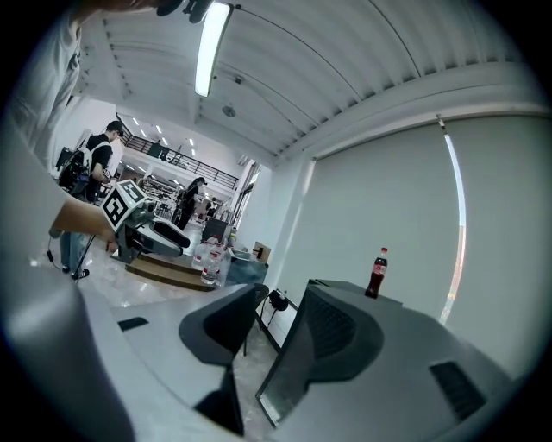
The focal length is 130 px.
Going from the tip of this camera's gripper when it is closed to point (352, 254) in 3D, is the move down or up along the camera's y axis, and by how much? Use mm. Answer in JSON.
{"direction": "down", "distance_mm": 237}

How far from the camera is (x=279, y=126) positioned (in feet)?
6.166

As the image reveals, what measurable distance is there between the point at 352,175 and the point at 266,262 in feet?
5.094

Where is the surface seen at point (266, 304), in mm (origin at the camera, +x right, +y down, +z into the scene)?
(-161, 1048, 1496)

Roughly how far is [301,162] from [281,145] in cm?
78.7

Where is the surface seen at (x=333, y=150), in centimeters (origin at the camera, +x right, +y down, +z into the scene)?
(75.0, -99.7, 161.2)

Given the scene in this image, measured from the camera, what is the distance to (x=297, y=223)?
6.109 feet

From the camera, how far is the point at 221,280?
1.637m

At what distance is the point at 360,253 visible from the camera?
100.6cm

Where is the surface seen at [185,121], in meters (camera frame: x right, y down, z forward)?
(-1.829, -1.968, 1.834)

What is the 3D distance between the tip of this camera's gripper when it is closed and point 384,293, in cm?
111.1

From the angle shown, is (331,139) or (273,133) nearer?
(331,139)

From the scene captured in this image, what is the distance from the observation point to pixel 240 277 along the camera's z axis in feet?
4.945

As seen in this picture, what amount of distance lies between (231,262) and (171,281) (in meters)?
1.125

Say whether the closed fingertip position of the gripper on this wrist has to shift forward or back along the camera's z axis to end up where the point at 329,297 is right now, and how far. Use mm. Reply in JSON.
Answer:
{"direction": "back", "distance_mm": 26}

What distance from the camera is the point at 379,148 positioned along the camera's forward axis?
106.4 centimetres

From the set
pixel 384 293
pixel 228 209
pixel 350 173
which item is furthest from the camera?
pixel 228 209

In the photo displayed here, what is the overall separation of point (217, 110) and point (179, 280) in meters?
2.871

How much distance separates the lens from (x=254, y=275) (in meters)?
1.600

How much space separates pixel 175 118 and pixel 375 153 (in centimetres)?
337.2

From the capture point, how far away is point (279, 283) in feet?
5.802

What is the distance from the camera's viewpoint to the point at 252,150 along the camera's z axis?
2.530 m

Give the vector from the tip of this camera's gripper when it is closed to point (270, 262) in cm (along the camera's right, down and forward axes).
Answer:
(-11.9, 49.5, 163.1)

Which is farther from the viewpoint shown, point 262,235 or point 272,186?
point 272,186

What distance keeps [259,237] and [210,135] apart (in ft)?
7.255

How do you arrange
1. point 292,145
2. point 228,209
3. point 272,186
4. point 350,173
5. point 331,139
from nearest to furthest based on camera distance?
point 350,173 → point 331,139 → point 292,145 → point 272,186 → point 228,209

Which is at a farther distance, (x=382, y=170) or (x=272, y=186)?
(x=272, y=186)
